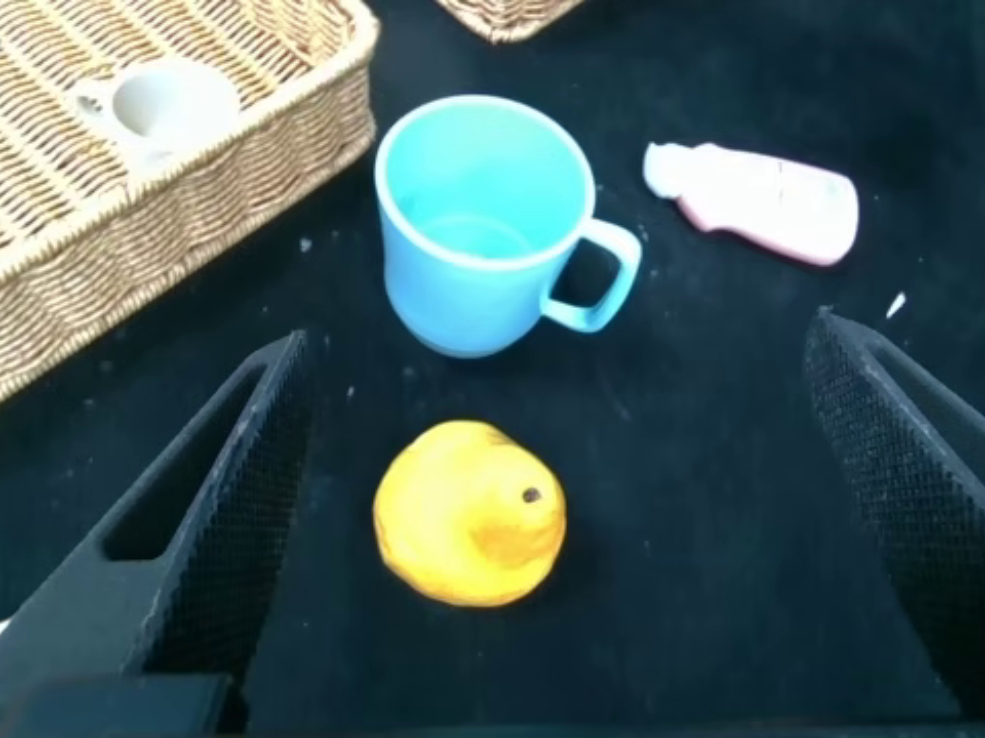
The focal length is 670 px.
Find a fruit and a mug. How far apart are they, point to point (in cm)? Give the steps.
Fruit: at (468, 511), depth ≈ 22.0 cm
Mug: at (481, 222), depth ≈ 31.5 cm
Offset across the image ≈ 11.7 cm
Depth offset = 31.5 - 22.0 = 9.5 cm
Distance = √(offset across the image² + depth offset²) = √(11.7² + 9.5²) = 15.1 cm
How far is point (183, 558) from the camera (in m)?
0.071
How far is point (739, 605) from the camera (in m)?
0.286
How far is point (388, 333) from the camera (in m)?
0.314
